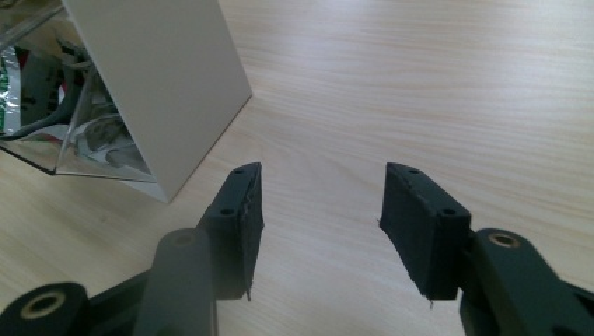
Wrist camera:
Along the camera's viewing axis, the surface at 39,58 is 7.4 in out.
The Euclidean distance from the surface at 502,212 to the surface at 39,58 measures 11.8 in.
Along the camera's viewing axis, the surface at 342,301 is 6.7 in out.
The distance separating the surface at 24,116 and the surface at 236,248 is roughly 8.3 in.
